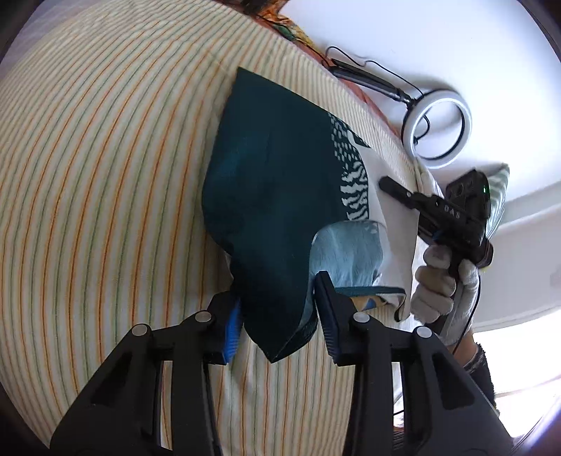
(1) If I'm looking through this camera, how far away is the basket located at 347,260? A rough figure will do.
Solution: This photo doesn't show any basket.
(2) What's the camera depth reading for point 176,264? A rough figure will do.
Solution: approx. 5 inches
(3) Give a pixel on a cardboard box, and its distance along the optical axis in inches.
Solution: I don't see any cardboard box in this image.
(4) Say the depth of the striped bed cover located at 105,175. A rough figure will do.
Solution: approx. 4 inches
